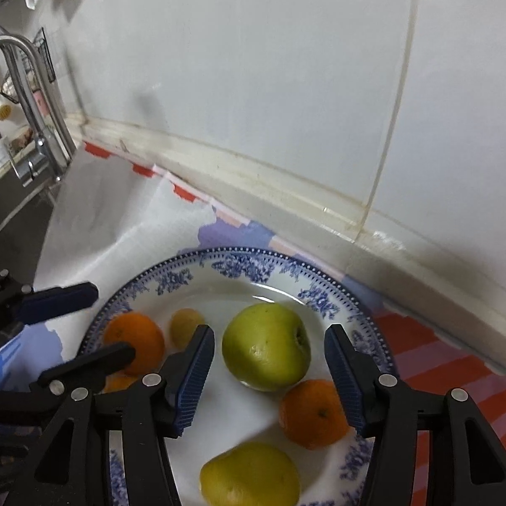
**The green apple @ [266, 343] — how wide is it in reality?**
Maybe 46 mm.

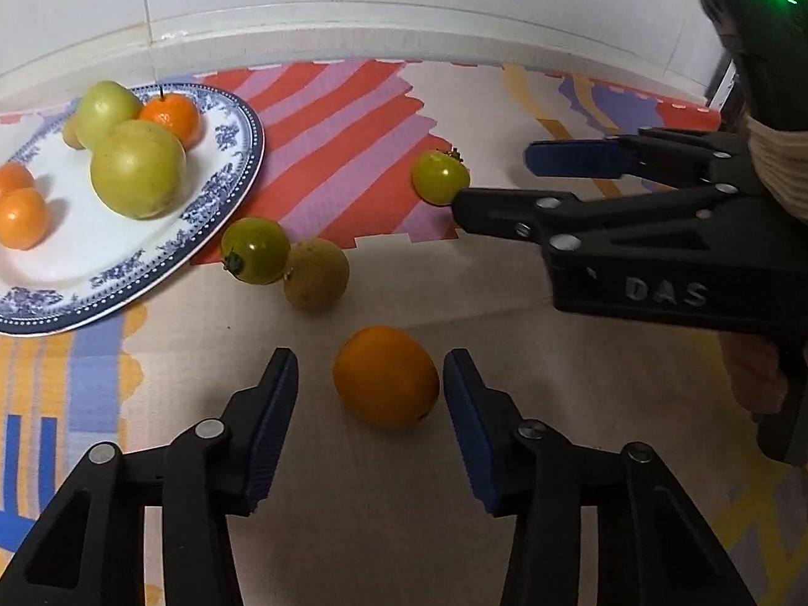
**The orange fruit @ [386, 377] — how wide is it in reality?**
Maybe 34 mm.

